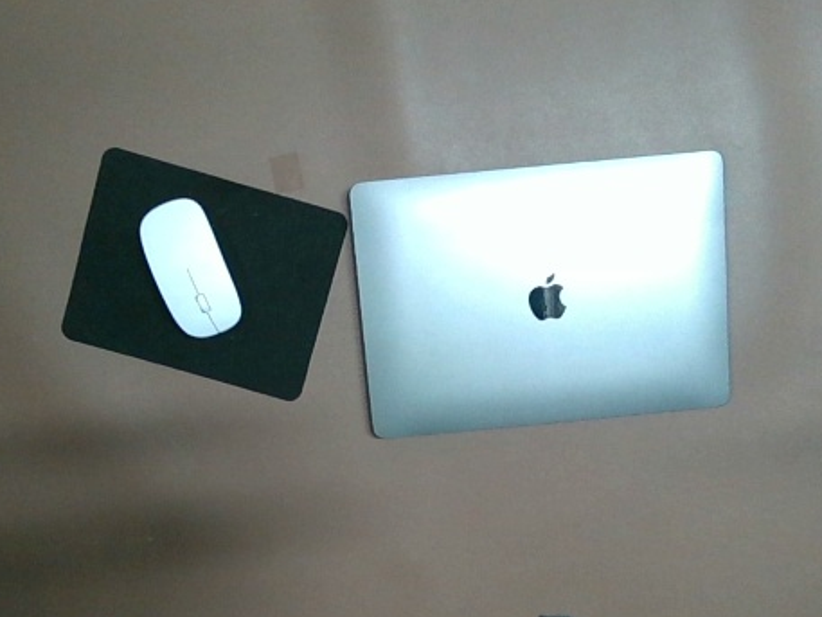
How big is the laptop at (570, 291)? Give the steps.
Real size ~ 30.2 cm
Edges: (359, 311), (725, 278)
Size in the image = sqrt((725 - 359)**2 + (311 - 278)**2) = 367 px
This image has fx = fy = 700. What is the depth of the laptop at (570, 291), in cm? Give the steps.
Distance from the camera = focal length * real size / size in the image = 700 * 30.2 / 367 = 57.6 cm
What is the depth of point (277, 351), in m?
0.58
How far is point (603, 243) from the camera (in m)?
0.57
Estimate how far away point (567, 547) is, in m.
0.61
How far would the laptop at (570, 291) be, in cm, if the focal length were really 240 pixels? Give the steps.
Distance from the camera = focal length * real size / size in the image = 240 * 30.2 / 367 = 19.7 cm
